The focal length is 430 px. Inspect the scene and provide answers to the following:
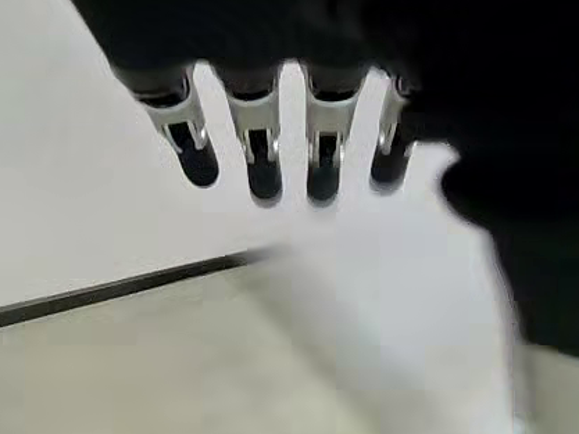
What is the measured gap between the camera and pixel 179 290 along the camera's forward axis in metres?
0.914

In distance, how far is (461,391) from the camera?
26.84 inches

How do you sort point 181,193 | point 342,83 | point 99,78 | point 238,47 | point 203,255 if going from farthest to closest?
point 203,255, point 181,193, point 99,78, point 342,83, point 238,47

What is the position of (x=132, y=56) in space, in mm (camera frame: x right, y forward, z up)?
(-26, 77, 27)

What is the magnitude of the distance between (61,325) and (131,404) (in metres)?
0.190

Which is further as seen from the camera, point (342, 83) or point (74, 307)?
point (74, 307)

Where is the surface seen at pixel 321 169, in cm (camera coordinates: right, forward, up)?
(1.3, 17.9, 1.9)

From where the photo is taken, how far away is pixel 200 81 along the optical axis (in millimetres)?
620

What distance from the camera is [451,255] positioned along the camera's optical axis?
2.233 ft

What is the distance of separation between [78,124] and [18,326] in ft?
1.286

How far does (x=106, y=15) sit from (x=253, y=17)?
2.3 centimetres

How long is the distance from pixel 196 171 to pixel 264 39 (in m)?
0.119

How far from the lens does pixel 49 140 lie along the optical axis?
55.2 centimetres

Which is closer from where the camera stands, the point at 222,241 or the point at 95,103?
the point at 95,103

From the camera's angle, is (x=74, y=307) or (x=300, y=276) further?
(x=300, y=276)

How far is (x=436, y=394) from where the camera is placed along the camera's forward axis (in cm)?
71.5

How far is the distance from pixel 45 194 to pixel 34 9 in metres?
0.242

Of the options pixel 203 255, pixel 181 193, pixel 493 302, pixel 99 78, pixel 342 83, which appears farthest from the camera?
pixel 203 255

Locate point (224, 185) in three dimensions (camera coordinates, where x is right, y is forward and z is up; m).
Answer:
(-0.119, 0.804, 0.057)

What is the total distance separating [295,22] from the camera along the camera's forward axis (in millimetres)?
66

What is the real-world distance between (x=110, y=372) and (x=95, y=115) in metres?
0.429

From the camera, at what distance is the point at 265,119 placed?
0.153 m

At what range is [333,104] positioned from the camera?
0.137 meters
